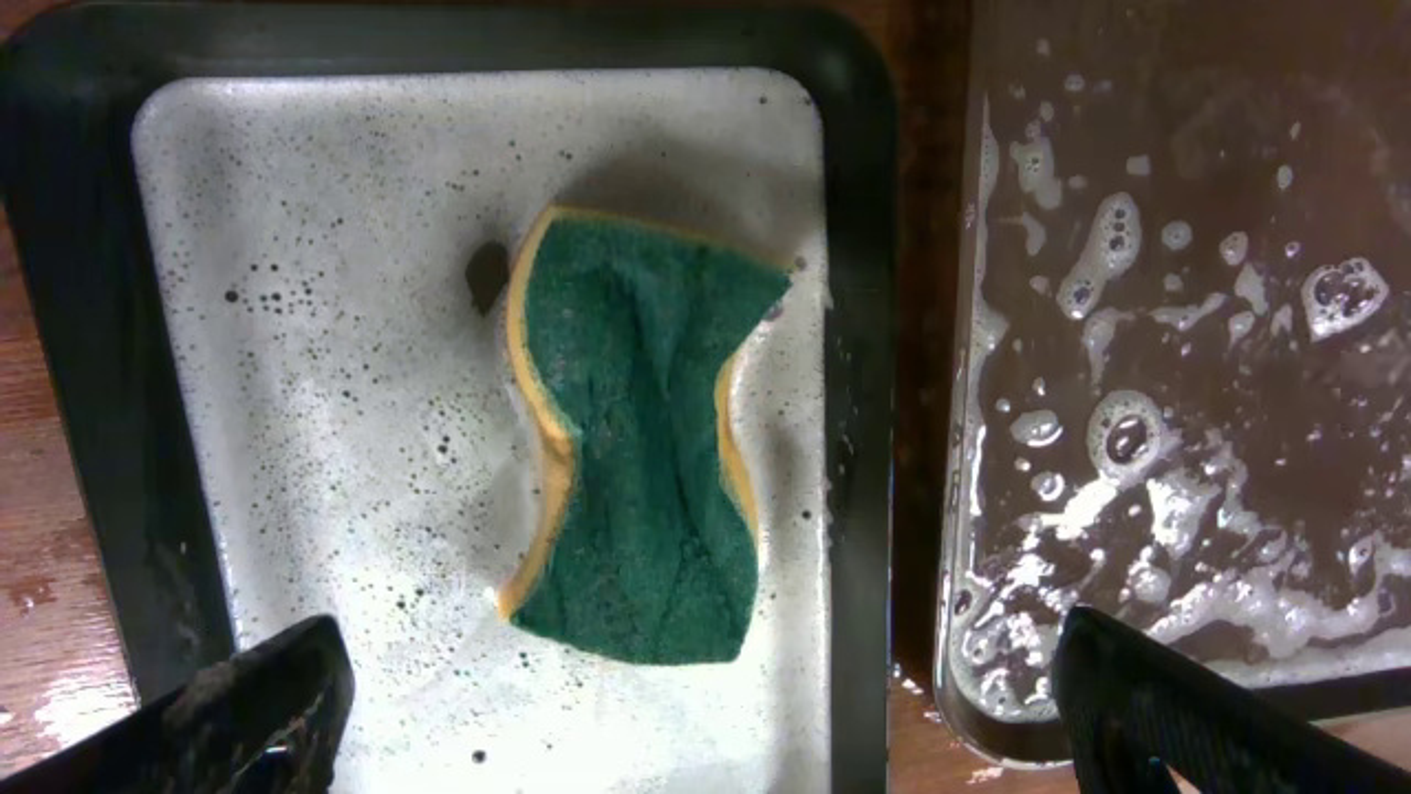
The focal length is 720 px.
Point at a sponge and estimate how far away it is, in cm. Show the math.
Position in the image: (640, 301)
Edge pixels: (610, 655), (655, 225)
Span in pixels = sqrt((655 - 610)**2 + (655 - 225)**2) = 432 px
Real span ~ 11.4 cm
Depth = focal length * real span / span in pixels = 720 * 11.4 / 432 = 19.0 cm
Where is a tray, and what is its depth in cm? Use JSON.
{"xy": [95, 56], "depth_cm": 15.3}
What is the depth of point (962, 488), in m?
0.237
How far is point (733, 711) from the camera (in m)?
0.235
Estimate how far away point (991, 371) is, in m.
0.231
